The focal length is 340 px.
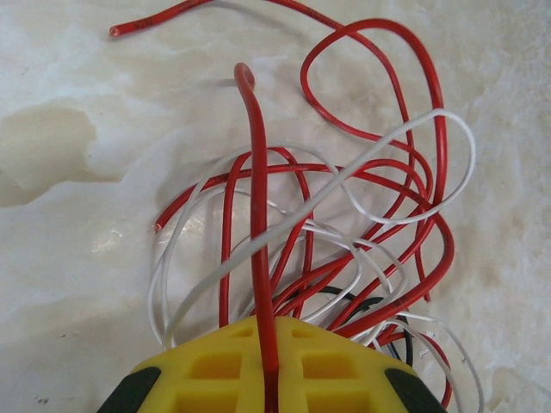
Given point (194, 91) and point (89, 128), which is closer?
point (89, 128)

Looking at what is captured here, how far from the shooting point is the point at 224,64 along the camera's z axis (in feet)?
0.450

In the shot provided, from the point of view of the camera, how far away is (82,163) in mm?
105

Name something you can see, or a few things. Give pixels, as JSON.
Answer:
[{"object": "single red cable", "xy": [256, 215]}]

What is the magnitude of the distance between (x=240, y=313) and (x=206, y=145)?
0.216 ft

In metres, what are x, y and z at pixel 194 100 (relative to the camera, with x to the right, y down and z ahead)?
(-0.029, -0.041, 0.128)

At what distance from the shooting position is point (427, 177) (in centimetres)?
18.4

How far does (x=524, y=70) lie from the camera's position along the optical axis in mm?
319

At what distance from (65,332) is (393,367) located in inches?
3.58

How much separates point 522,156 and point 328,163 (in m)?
0.243

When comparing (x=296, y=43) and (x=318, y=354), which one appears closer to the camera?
(x=318, y=354)

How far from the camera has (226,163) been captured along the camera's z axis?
0.438ft

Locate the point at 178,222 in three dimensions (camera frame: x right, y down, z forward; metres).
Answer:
(-0.032, 0.005, 0.121)

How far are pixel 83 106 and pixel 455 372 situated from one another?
0.797 ft

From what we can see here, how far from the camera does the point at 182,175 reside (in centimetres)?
12.3

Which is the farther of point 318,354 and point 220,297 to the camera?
point 220,297

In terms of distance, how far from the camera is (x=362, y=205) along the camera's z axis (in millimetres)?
175

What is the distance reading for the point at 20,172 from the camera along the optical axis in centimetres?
9.6
